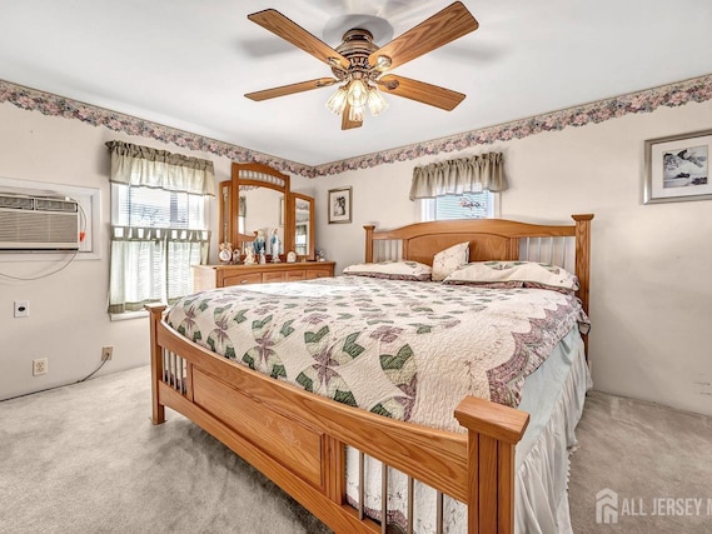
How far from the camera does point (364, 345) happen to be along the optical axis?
1135 mm

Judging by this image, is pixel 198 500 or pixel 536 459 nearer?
pixel 536 459

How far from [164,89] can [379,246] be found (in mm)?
2603

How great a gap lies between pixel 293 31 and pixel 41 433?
2.68m

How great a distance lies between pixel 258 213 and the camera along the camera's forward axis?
3.91 meters

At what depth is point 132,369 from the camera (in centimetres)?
304

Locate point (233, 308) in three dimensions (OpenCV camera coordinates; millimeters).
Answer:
(-620, 208, 1660)

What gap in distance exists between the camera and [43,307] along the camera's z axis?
256cm

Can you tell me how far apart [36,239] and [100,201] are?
0.54 metres

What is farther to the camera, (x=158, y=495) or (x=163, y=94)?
(x=163, y=94)

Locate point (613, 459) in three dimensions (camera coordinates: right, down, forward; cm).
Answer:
(139, 104, 181)

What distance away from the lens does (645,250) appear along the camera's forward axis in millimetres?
2540

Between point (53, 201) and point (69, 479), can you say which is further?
point (53, 201)

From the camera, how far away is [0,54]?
2031 millimetres

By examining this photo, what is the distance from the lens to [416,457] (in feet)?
3.06

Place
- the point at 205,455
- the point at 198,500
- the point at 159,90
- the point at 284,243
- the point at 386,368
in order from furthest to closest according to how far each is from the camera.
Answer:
the point at 284,243, the point at 159,90, the point at 205,455, the point at 198,500, the point at 386,368

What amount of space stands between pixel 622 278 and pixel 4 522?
388 cm

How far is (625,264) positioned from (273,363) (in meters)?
2.76

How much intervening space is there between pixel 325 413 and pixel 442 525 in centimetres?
46

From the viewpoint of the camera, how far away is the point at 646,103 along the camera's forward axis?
2518 millimetres

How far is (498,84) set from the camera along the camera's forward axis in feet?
7.92

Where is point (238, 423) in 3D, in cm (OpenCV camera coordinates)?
(-56, 74, 156)

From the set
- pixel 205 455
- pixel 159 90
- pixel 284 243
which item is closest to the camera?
pixel 205 455
